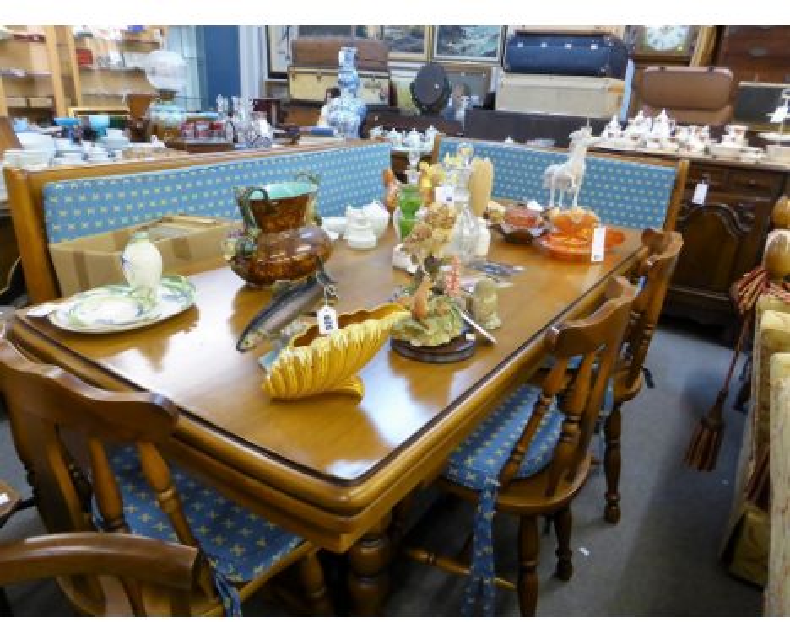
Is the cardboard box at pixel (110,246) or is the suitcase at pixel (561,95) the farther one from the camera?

the suitcase

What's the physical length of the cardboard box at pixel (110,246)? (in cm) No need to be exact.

45 cm

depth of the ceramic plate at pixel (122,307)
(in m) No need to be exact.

1.57 m

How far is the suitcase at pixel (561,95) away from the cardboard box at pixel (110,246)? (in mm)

2651 mm

